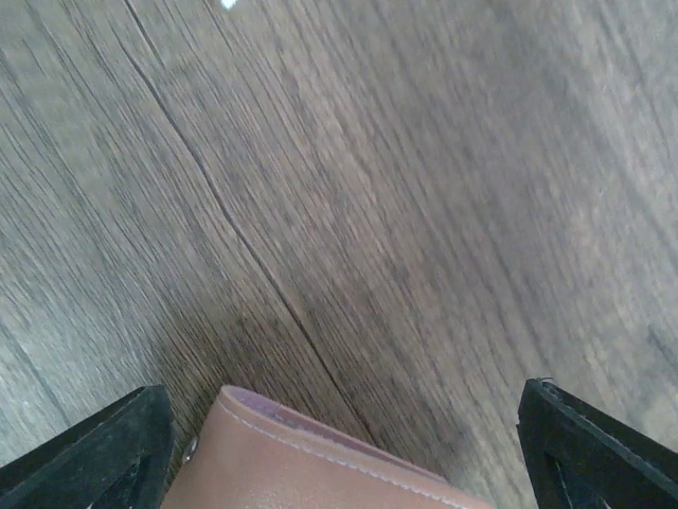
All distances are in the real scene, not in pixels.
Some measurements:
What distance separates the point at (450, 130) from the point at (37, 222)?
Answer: 4.6 inches
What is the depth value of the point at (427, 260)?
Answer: 4.9 inches
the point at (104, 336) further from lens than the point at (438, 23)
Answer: no
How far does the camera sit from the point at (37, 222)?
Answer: 4.1 inches
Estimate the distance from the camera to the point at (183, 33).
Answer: 4.4 inches
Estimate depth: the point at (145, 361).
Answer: 4.2 inches
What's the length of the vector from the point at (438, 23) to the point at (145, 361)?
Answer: 5.1 inches
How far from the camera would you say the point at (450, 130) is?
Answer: 5.0 inches
